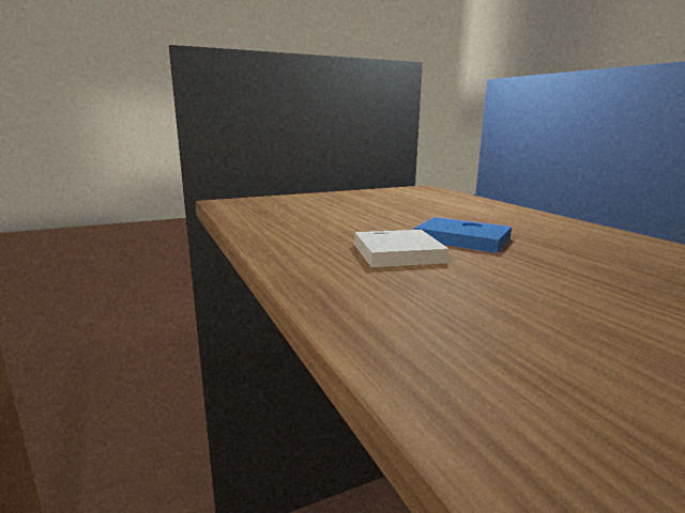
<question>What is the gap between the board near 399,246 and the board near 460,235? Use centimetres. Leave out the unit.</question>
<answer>0.5</answer>
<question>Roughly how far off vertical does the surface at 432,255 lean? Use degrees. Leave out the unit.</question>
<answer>0</answer>
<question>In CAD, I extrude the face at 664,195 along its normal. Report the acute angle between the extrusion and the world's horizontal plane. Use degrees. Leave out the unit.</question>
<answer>0</answer>
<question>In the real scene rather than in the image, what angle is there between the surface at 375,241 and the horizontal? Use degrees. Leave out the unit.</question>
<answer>0</answer>
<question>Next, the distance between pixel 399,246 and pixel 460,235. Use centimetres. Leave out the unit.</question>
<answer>9.8</answer>
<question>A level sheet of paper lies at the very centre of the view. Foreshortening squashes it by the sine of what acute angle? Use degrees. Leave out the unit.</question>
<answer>18</answer>
